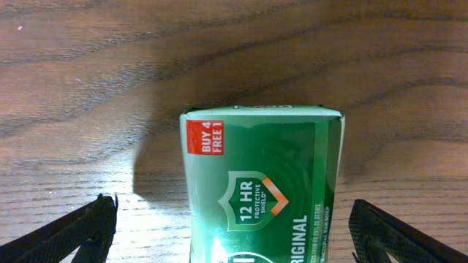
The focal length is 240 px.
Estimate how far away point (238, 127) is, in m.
0.075
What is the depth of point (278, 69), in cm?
9.8
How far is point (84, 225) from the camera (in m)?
0.076
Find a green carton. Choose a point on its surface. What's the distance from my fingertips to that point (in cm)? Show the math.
Where the fingertips would meet: pixel (231, 217), depth ≈ 9.5 cm
Green carton: pixel (262, 150), depth ≈ 7.6 cm
Forward = object depth - fingertip depth = 7.6 - 9.5 = -1.9 cm
Right of the fingertips ≈ 1.0 cm
Down from the fingertips ≈ -2.9 cm
Total distance = sqrt(forward^2 + right^2 + down^2) = sqrt((-1.9)^2 + 1.0^2 + (-2.9)^2) = 3.6 cm
